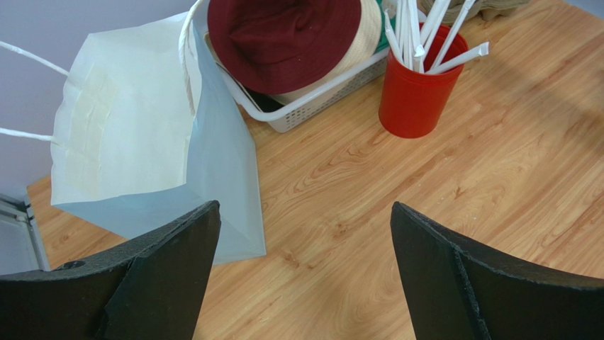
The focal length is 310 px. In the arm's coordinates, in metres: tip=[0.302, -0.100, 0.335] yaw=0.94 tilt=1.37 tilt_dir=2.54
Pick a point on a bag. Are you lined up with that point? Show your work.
Bag: pixel (154, 150)
Spot straight below the gripper: (334, 293)
Offset right in the image ~ -0.241 m
Offset up in the image ~ 0.173 m
Image right, in the arm's axes = (cos(yaw), sin(yaw)) = (cos(0.94), sin(0.94)) = (0.590, 0.808)
Image up, in the arm's axes = (-sin(yaw), cos(yaw)) = (-0.808, 0.590)
Move = offset right * image right + offset up * image up = -0.241 * (0.590, 0.808) + 0.173 * (-0.808, 0.590) = (-0.282, -0.093) m
Target = tip + move = (0.302, -0.100) + (-0.282, -0.093) = (0.020, -0.193) m
Distance to move = sqrt((-0.282)**2 + (-0.093)**2) = 0.297 m
Lined up (within 0.02 m)? 0.297 >= 0.02, so no
